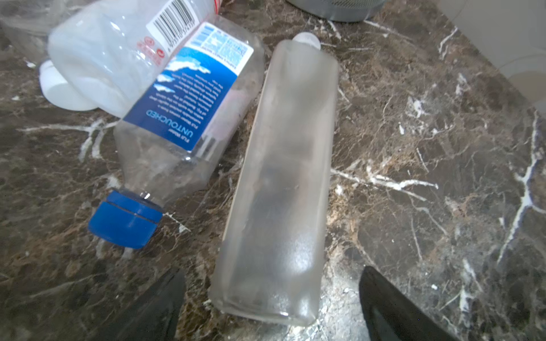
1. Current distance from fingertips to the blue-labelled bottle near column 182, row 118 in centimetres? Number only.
9.3
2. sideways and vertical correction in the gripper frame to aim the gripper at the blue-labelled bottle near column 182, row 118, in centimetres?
left by 4.8 / up by 6.4
